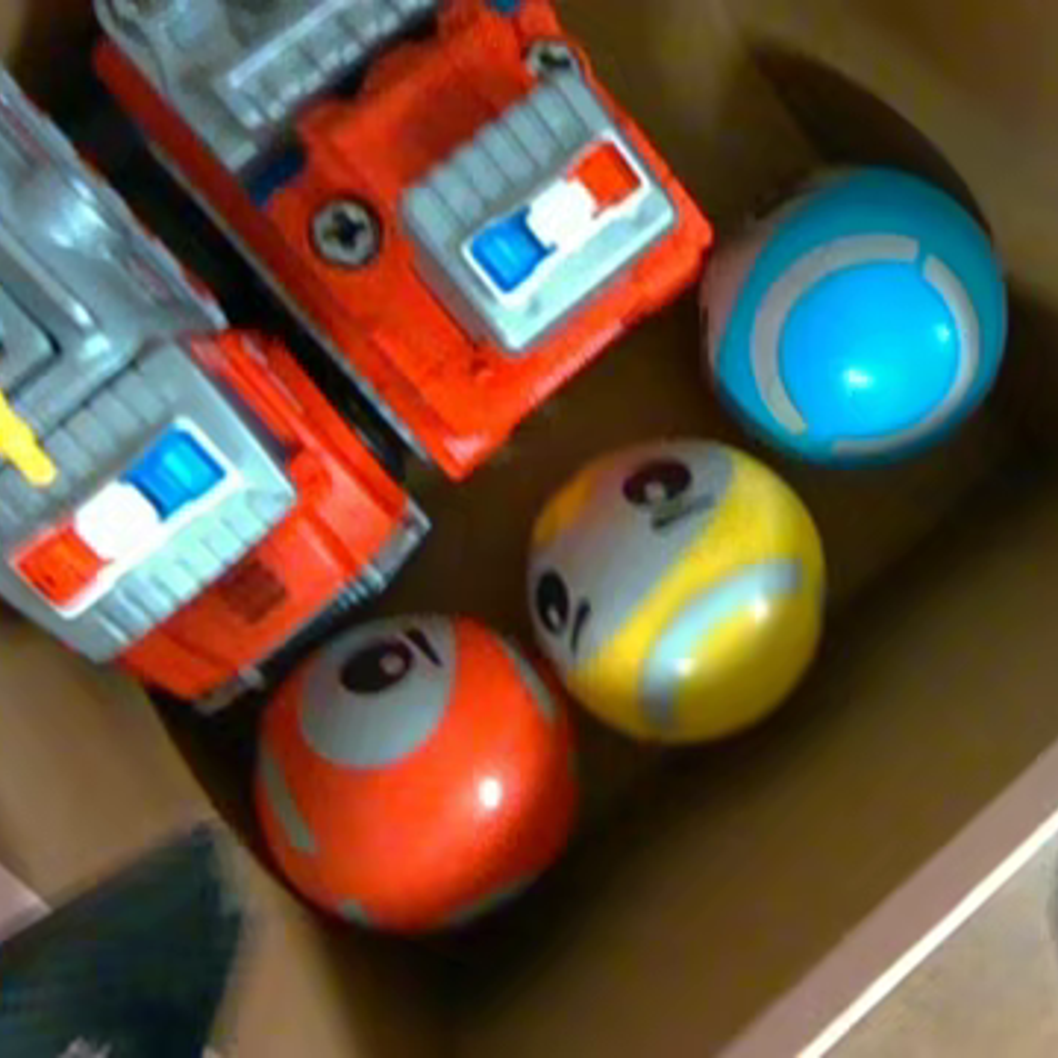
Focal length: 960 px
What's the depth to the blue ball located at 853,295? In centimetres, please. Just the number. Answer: 16.5
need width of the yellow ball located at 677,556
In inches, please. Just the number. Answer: 2.1
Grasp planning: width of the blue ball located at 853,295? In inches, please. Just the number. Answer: 2.2
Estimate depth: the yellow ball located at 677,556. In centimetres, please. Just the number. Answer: 16.6
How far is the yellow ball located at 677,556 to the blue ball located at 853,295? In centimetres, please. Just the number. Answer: 5.5
